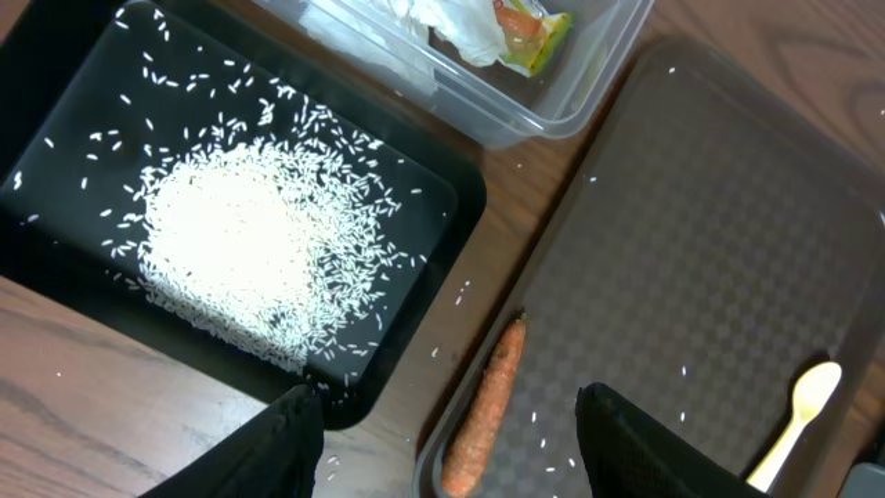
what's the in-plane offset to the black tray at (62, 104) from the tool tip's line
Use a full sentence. Lining the jaws up with the black tray at (62, 104) requires a translation of 23.6cm to the left and 3.2cm up.
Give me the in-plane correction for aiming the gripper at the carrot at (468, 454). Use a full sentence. You point straight at the carrot at (468, 454) after moving 1.5cm to the right and 18.0cm down.
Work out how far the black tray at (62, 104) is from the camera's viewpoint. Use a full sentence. Measured from the camera, the black tray at (62, 104) is 27.3cm away.
